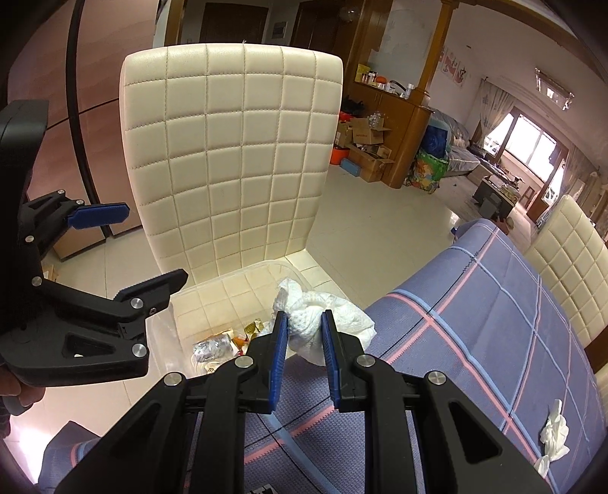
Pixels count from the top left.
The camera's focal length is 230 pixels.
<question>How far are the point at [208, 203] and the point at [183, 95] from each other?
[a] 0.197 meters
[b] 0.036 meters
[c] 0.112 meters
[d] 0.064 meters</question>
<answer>[a]</answer>
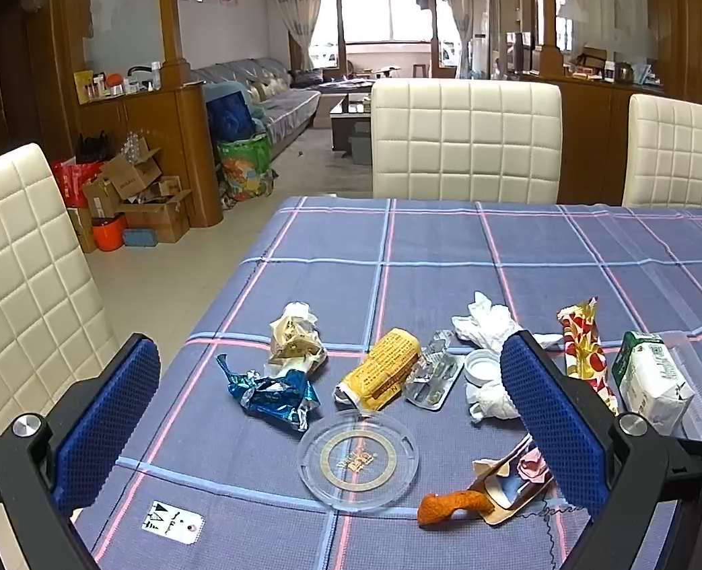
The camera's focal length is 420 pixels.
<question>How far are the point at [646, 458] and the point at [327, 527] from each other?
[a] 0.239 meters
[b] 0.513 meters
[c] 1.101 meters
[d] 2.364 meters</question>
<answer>[a]</answer>
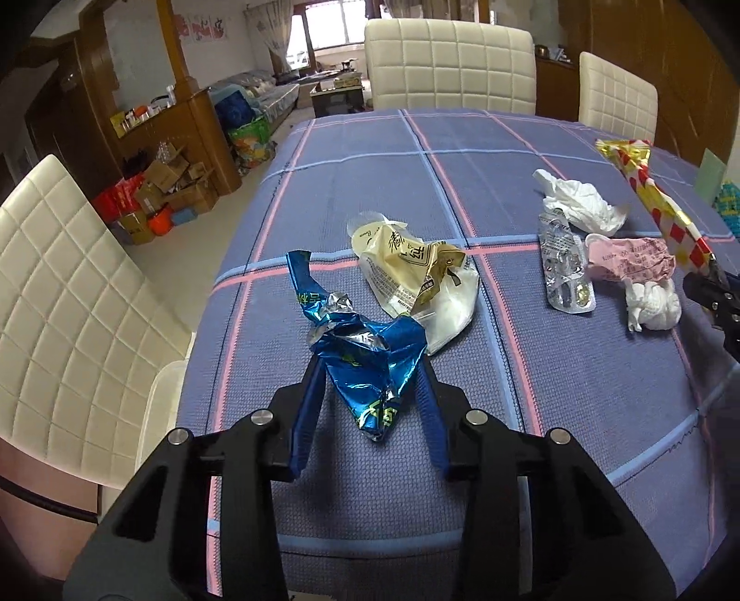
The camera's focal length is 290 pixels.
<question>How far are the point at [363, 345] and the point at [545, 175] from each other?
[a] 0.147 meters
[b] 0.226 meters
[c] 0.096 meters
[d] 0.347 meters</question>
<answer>[b]</answer>
